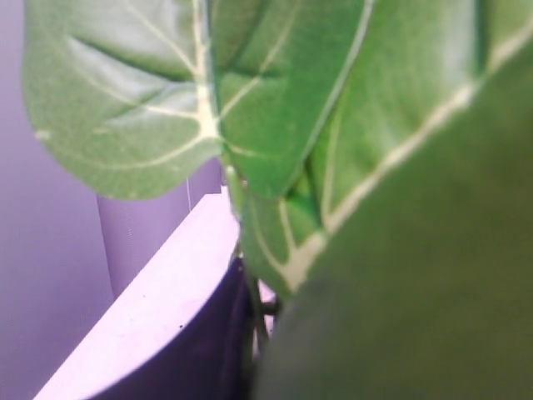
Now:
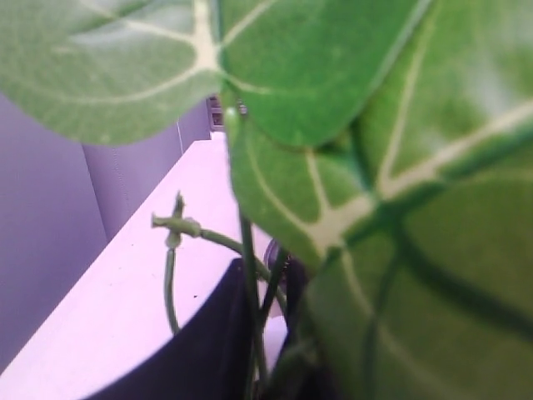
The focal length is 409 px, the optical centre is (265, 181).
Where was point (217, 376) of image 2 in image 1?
on the gripper
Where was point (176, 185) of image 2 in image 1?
[187, 238]
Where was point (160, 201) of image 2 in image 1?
[171, 253]
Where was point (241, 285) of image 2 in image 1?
on the gripper
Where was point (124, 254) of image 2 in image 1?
[135, 306]
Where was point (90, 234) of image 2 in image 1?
[97, 288]
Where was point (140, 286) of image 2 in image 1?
[151, 338]
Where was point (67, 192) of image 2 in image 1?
[78, 245]
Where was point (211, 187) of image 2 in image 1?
[221, 240]
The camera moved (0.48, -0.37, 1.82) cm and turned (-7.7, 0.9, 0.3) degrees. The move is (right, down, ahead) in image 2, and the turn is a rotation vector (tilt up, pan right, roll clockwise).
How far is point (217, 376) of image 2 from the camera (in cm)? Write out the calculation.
In image 1: it moves with the camera, so can't triangulate
Depth by eye ~ 6.4 cm
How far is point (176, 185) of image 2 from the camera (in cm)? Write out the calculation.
In image 1: (187, 238)
Lens distortion: small
Without the rotation = (187, 238) rotated by (7.7, -0.9, -0.3) degrees = (181, 183)
Parallax in x = 181 - 176 = 5 px, too small to triangulate
Depth by eye ~ 64.5 cm
